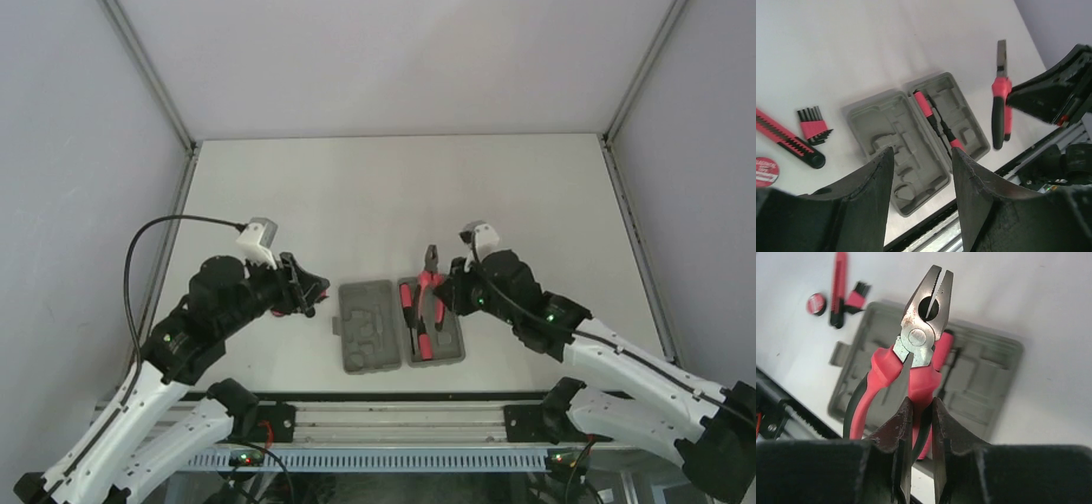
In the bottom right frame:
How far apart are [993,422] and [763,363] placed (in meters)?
0.489

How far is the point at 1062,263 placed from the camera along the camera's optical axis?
26.4 centimetres

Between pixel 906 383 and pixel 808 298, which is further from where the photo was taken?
pixel 808 298

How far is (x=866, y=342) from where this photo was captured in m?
0.352

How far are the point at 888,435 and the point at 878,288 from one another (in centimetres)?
34.4

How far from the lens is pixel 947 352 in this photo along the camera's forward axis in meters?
0.286

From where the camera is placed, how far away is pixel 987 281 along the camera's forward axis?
0.297 meters

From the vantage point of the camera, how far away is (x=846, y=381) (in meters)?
0.349

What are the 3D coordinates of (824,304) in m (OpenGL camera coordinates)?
(-0.192, 0.142, -0.398)

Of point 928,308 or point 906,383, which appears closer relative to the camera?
point 928,308

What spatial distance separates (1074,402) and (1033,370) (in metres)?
0.058

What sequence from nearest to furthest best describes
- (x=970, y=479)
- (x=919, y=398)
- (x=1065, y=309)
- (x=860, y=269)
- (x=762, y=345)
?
(x=970, y=479)
(x=919, y=398)
(x=1065, y=309)
(x=860, y=269)
(x=762, y=345)

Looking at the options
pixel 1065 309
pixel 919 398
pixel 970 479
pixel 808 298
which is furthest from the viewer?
pixel 808 298

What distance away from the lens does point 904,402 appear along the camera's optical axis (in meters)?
0.129

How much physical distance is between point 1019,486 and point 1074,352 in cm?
27.9

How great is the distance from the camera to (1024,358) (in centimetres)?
26.7

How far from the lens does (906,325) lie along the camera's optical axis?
0.118 metres

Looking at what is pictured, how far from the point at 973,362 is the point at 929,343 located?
6.53 inches

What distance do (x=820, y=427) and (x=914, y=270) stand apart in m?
0.322

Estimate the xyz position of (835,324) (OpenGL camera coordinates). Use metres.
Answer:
(-0.159, 0.097, -0.370)

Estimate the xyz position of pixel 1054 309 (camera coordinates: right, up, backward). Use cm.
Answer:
(16.7, 8.8, -26.1)

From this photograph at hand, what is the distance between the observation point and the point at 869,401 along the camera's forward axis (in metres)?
0.145

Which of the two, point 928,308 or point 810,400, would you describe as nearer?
point 928,308
